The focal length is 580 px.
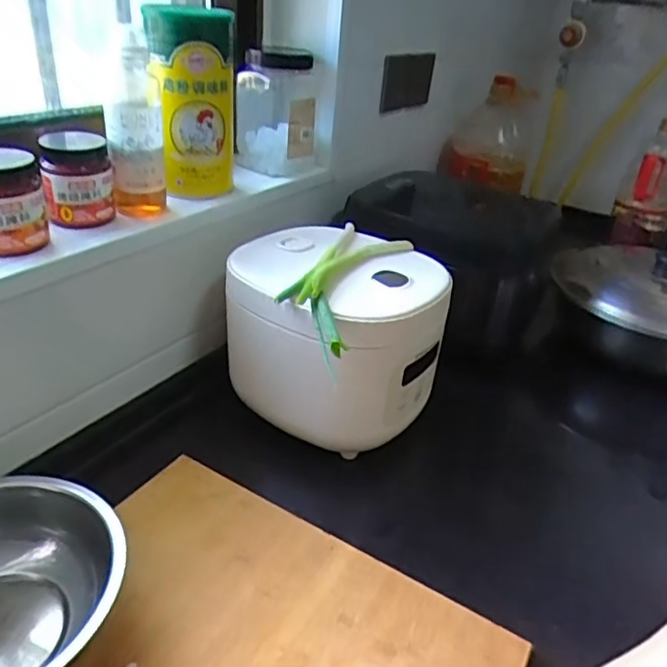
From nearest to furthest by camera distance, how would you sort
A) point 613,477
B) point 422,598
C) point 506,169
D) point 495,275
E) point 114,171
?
point 422,598, point 114,171, point 495,275, point 613,477, point 506,169

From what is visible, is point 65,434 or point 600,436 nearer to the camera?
point 65,434

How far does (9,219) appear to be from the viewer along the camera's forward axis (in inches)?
20.96

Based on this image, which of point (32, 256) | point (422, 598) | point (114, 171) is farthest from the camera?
point (114, 171)

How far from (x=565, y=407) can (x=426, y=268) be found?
36.7 centimetres

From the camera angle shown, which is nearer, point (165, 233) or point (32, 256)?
point (32, 256)

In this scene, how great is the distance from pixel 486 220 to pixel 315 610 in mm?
659

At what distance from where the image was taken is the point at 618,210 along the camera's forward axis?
4.101 ft

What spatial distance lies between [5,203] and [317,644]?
1.524 feet

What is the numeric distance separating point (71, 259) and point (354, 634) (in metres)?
0.432

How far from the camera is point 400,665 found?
450mm

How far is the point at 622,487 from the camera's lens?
88.1 centimetres

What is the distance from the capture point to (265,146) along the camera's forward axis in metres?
0.841

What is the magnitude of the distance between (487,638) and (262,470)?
361mm

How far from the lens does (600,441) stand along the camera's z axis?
0.886 metres

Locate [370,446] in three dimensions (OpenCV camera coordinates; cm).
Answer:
(4.1, 12.5, 64.7)

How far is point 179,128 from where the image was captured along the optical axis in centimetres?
67.4

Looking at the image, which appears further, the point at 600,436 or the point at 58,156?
the point at 600,436

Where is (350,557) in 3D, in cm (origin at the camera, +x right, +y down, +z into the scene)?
(1.5, 20.2, 52.7)

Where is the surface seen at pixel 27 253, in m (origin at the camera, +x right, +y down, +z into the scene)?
(-0.295, -0.077, 0.562)

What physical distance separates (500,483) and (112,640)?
0.568 meters

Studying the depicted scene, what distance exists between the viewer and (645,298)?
31.77 inches

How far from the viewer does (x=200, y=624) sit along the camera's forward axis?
0.474 metres
